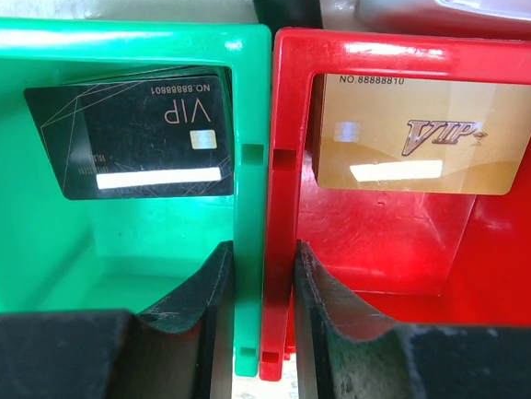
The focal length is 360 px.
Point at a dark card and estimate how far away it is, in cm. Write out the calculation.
Position in the image: (137, 137)
Opposite edges: (127, 75), (131, 197)
Apparent size = sqrt((131 - 127)**2 + (197 - 75)**2) = 122 px
Physical size ~ 5.2 cm
Depth = focal length * physical size / apparent size = 360 * 5.2 / 122 = 15.3 cm
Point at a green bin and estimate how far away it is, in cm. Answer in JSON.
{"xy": [22, 212], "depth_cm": 15.9}
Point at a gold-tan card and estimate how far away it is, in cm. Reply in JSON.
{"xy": [422, 133], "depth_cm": 13.9}
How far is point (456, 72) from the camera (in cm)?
9.7
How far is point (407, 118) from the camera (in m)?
0.136
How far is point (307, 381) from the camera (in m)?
0.087
